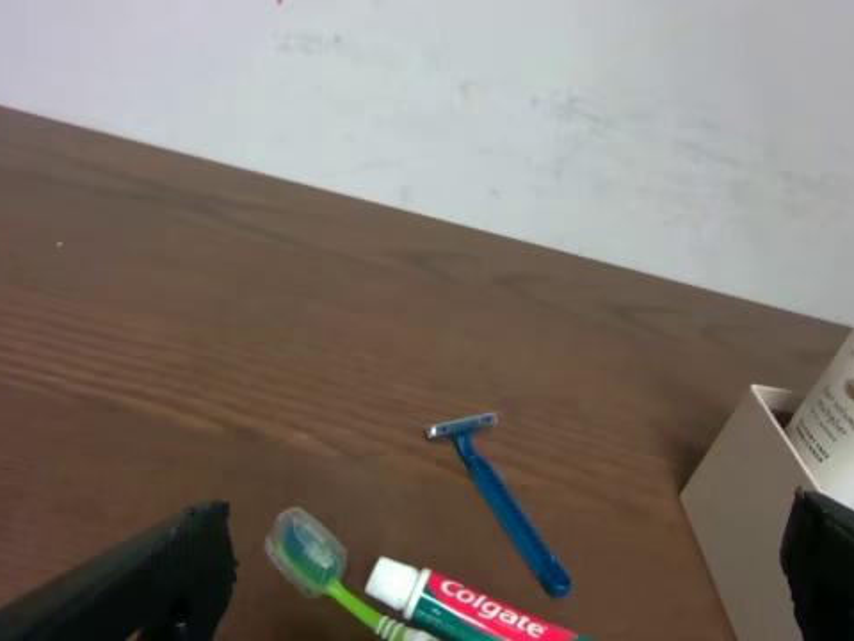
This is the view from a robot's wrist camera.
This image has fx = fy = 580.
Claim one: the toothbrush at (305,551) sits left of the toothpaste tube at (440,604). Claim two: the toothbrush at (305,551) sits right of the toothpaste tube at (440,604). Which claim is true, the first claim or the second claim?
the first claim
Sweeping across the image from its right edge, which of the toothpaste tube at (440,604) or the toothbrush at (305,551) would the gripper draw level with first?
the toothpaste tube
